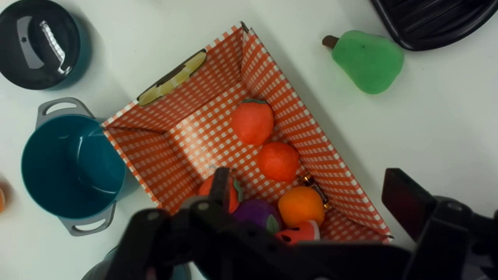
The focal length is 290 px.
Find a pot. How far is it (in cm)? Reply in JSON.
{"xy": [71, 167], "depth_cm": 36.8}
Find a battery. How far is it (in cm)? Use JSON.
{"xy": [313, 184], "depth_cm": 36.2}
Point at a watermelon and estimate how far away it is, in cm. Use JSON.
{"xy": [302, 232], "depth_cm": 29.4}
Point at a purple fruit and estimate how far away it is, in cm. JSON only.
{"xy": [255, 214], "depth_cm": 31.7}
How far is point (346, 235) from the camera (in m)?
0.319
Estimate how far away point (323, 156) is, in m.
0.300
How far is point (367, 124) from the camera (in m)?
0.378
